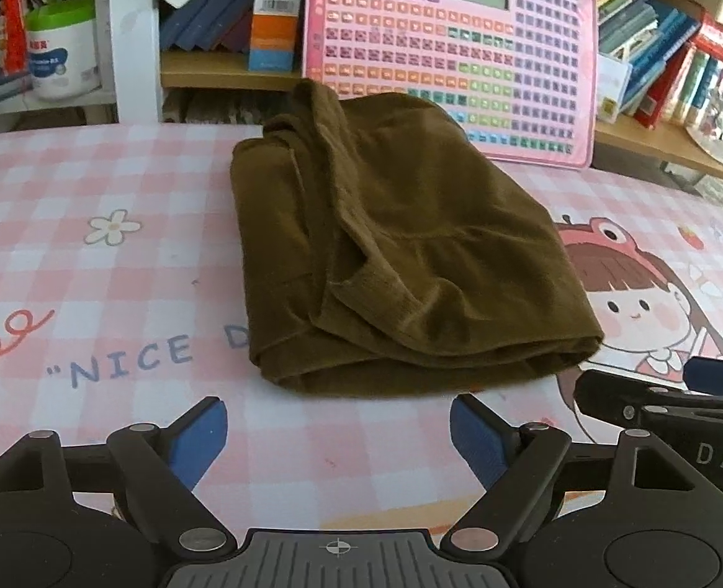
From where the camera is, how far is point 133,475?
7.3cm

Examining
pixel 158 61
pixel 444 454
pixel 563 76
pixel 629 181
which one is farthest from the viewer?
pixel 629 181

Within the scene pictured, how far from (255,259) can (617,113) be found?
1.828ft

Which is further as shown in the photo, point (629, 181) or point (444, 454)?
point (629, 181)

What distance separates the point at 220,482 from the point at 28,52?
0.461m

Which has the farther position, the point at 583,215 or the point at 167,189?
the point at 583,215

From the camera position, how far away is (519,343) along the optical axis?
0.214 m

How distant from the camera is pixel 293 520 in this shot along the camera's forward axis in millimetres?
166

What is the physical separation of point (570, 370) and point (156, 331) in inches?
8.95

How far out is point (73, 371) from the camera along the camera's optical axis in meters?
0.190

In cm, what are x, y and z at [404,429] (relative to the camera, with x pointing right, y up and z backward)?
(2.0, -6.2, -20.5)

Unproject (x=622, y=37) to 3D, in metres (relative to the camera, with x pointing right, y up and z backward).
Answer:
(0.322, 0.310, -0.436)

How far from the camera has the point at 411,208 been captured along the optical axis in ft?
0.827

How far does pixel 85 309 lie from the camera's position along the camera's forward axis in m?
0.217

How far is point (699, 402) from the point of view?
109 mm

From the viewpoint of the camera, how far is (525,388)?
23.3 centimetres

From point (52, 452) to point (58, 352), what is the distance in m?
0.150

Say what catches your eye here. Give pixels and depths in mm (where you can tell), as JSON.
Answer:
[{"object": "folded olive-brown velvet garment", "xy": [401, 261]}, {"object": "wooden bookshelf", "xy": [670, 150], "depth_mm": 497}]
